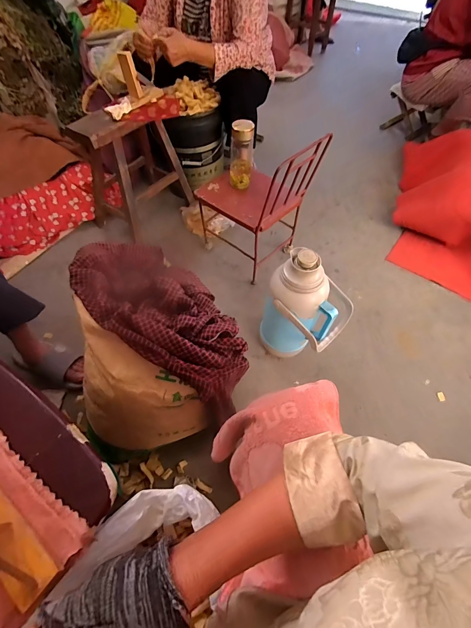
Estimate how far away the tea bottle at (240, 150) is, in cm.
100.8
